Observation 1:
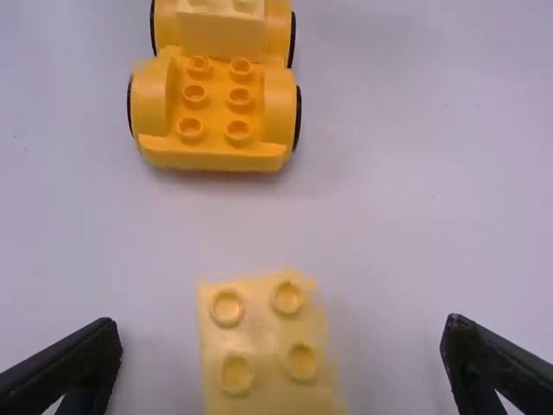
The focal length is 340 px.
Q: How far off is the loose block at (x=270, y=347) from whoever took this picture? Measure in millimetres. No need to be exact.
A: 89 millimetres.
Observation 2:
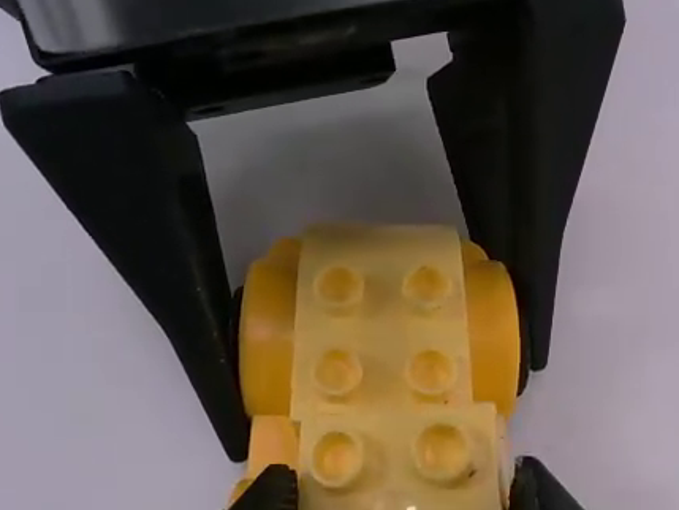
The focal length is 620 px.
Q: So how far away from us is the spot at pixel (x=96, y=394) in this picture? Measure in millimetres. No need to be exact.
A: 150 millimetres.
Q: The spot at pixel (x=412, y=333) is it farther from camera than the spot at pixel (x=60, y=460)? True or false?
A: False.
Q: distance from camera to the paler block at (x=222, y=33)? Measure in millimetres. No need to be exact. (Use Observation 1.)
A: 128 millimetres.
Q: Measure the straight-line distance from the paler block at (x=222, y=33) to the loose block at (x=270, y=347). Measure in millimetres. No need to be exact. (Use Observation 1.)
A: 112 millimetres.
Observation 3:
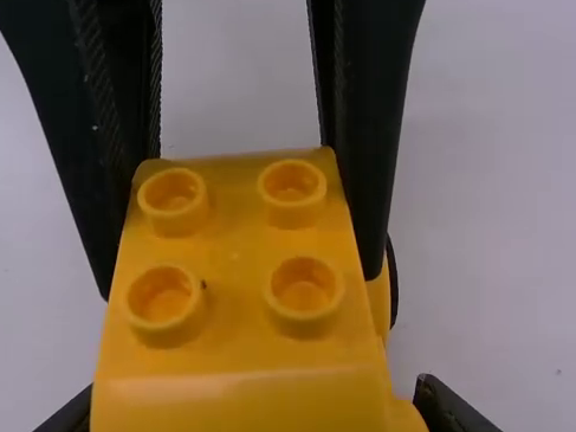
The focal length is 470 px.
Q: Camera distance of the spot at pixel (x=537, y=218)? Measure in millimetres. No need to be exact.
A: 140 millimetres.
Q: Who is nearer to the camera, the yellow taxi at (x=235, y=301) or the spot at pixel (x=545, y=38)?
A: The yellow taxi at (x=235, y=301).
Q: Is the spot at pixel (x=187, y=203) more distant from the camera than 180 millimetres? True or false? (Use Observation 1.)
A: False.
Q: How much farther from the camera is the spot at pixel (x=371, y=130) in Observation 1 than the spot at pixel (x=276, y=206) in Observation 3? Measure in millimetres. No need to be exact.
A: 90 millimetres.
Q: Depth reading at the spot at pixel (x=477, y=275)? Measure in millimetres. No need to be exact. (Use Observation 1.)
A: 128 millimetres.
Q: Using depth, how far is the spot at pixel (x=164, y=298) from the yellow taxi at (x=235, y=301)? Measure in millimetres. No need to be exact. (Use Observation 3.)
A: 10 millimetres.
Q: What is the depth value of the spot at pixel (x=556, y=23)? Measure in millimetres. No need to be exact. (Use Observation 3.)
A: 210 millimetres.
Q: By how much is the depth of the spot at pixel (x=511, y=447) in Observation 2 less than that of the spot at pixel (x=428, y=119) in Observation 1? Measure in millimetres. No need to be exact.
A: 26 millimetres.
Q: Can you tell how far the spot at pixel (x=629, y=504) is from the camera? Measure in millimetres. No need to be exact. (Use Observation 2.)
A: 131 millimetres.
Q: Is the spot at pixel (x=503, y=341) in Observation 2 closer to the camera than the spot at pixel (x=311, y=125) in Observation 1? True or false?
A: True.
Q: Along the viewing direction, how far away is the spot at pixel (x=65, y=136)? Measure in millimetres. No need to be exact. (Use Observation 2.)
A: 96 millimetres.
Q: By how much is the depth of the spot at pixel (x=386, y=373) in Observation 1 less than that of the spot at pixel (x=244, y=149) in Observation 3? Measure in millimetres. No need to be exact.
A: 55 millimetres.
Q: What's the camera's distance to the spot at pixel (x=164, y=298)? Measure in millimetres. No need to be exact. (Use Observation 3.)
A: 60 millimetres.
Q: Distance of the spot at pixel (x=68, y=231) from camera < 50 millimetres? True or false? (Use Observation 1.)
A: False.
